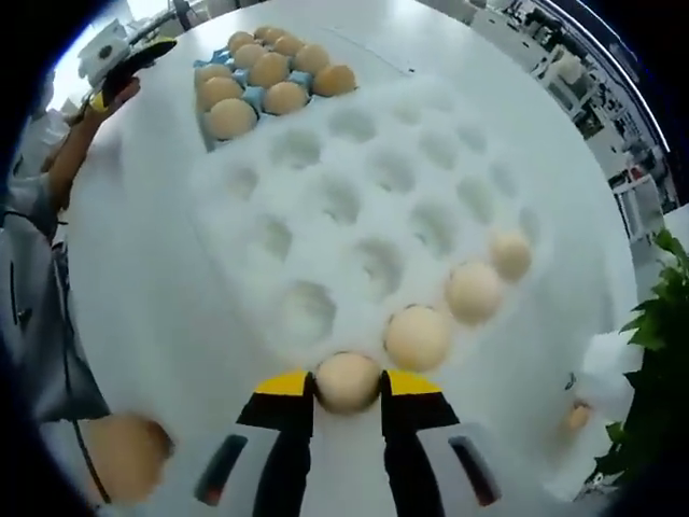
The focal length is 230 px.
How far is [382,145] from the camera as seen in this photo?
6.24 inches

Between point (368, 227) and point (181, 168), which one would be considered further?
point (181, 168)

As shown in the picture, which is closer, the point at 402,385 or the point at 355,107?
the point at 402,385

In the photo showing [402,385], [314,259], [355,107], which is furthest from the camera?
[355,107]

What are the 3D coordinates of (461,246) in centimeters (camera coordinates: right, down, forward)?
(8.3, -1.6, 15.1)

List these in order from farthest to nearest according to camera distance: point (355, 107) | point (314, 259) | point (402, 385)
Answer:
point (355, 107)
point (314, 259)
point (402, 385)

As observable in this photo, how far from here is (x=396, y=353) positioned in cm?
12.6

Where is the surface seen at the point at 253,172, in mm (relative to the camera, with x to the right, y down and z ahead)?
(-68, -68, 144)

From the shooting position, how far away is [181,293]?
15.3 centimetres

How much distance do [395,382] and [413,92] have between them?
0.249 m

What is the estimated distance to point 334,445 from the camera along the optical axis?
0.481ft

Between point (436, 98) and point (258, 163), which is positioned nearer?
point (258, 163)

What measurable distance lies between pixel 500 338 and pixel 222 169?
277 mm

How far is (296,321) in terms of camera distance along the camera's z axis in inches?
5.19

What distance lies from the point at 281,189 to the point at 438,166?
12.4 centimetres

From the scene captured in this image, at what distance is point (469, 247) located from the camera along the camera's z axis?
0.151 m

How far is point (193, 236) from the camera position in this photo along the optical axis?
0.531 ft

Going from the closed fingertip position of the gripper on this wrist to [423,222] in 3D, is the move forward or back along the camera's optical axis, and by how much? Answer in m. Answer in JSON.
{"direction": "forward", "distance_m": 0.024}

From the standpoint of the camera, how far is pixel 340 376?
0.102 m

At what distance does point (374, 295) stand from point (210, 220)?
4.84 inches

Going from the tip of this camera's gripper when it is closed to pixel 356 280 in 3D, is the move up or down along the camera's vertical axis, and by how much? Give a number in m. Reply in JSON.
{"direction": "up", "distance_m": 0.047}

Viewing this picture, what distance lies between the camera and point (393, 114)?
16.4cm

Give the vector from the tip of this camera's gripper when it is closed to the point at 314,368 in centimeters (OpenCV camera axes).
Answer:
(-3.1, 0.7, 0.1)

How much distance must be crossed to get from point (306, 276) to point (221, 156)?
0.388ft

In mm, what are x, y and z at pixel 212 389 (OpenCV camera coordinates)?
(-112, 101, 144)

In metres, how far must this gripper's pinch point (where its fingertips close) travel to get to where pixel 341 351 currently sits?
0.016

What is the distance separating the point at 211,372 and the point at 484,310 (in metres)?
0.210
